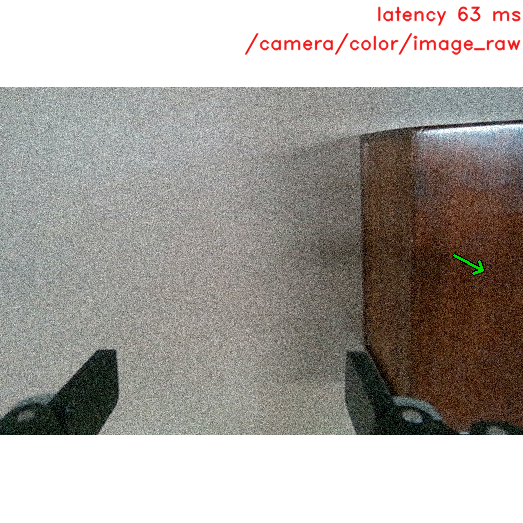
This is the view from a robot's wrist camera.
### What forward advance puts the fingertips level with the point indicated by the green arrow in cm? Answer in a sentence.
The remaining forward travel before the fingers are even with the point indicated by the green arrow is 23.8 centimetres.

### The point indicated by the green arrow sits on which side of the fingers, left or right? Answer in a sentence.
In this image, the point indicated by the green arrow sits on the gripper's right.

